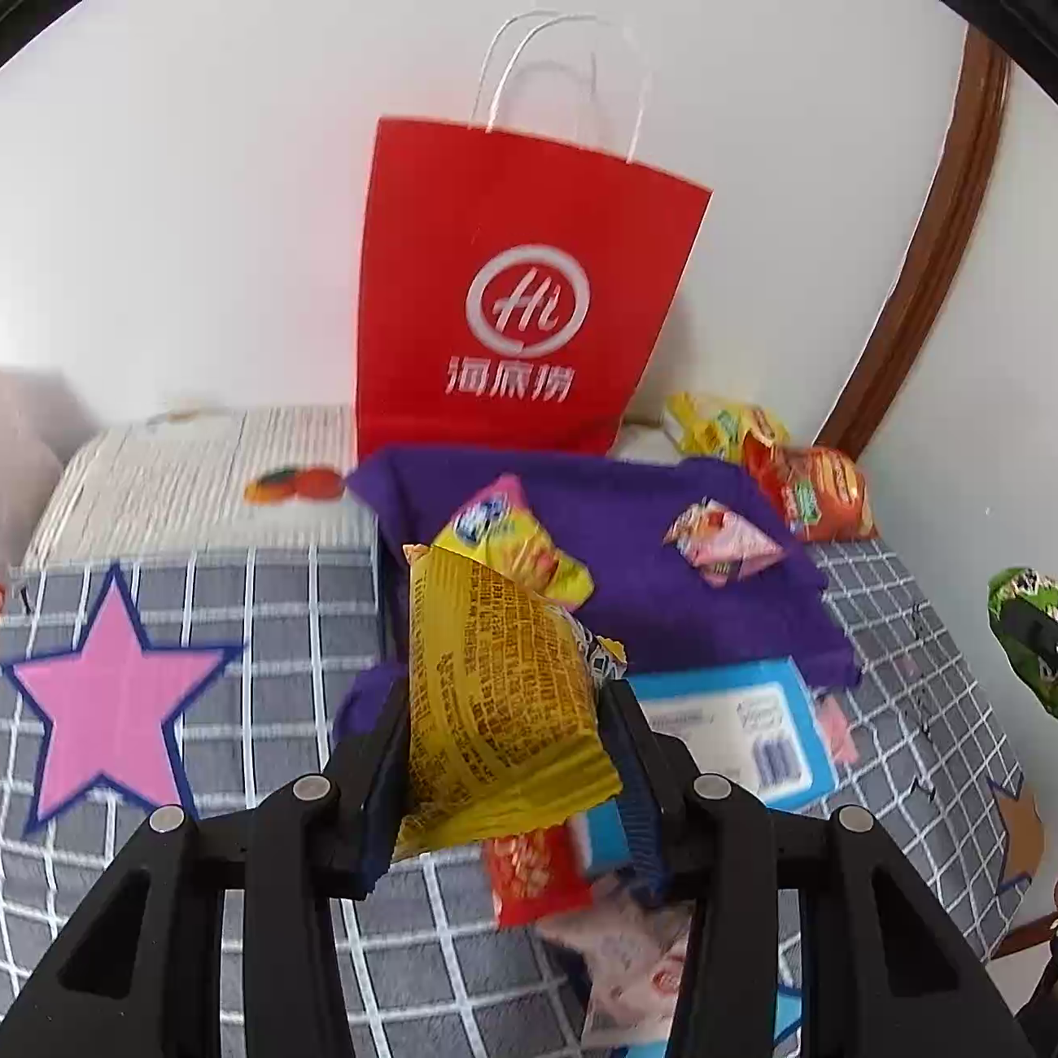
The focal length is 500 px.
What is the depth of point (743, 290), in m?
0.450
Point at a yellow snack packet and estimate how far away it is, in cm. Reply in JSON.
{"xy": [503, 708], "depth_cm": 8.9}
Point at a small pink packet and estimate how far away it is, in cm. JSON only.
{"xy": [723, 536], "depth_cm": 35.2}
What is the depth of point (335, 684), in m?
0.262
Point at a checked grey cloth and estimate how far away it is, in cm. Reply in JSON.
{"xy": [258, 602], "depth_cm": 28.2}
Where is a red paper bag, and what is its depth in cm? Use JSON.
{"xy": [518, 294], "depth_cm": 29.6}
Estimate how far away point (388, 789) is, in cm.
8.0
